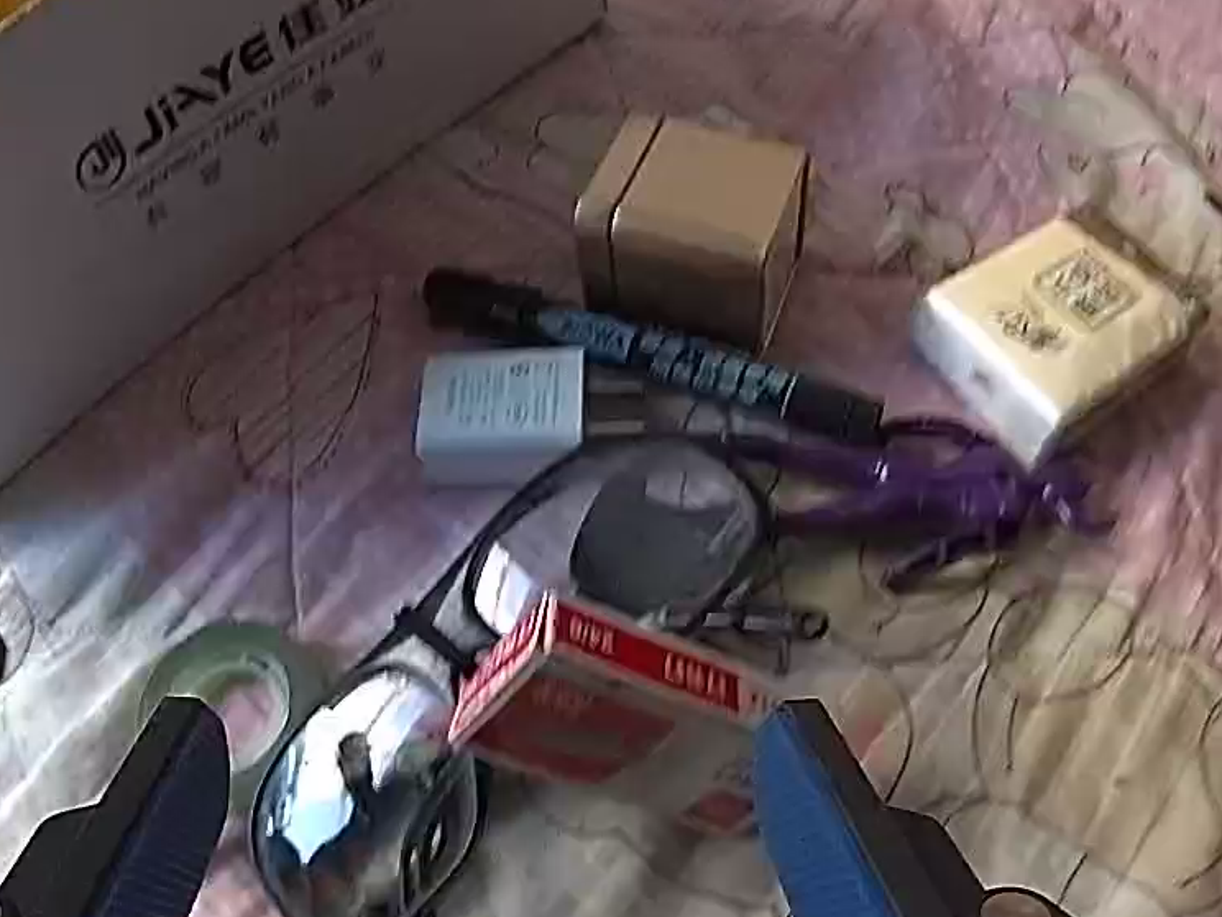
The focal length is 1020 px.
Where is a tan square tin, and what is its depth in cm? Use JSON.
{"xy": [697, 227], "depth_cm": 24.3}
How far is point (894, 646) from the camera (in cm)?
22.1
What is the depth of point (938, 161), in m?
0.300
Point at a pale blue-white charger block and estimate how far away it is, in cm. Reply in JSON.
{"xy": [500, 416], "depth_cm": 25.5}
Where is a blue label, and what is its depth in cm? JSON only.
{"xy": [647, 350], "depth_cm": 26.5}
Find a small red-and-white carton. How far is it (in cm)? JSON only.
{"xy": [606, 695], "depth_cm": 17.6}
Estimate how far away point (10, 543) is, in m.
0.283
